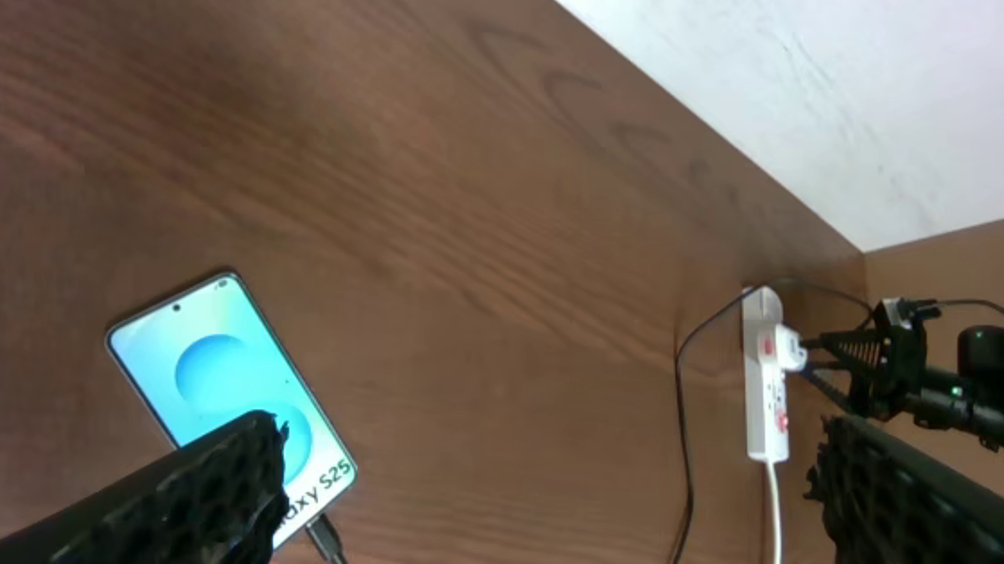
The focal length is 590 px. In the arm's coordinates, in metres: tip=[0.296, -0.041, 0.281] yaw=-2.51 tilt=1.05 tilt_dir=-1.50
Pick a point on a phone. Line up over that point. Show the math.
Phone: at (198, 351)
Where the gripper would land: (152, 455)
Error right in the picture: about 0.008 m
Error up in the picture: about 0.052 m
Picture right, in the arm's axes = (cos(yaw), sin(yaw)) = (cos(-2.51), sin(-2.51)) = (-0.807, -0.590)
Picture up, in the arm's axes = (-sin(yaw), cos(yaw)) = (0.590, -0.807)
Move = error right * picture right + error up * picture up = 0.008 * (-0.807, -0.590) + 0.052 * (0.590, -0.807) = (0.024, -0.047) m
New position = tip + move = (0.296, -0.041) + (0.024, -0.047) = (0.320, -0.088) m
Distance to move = sqrt(0.024^2 + (-0.047)^2) = 0.053 m
Already lined up (within 0.02 m)? 0.053 >= 0.02, so no
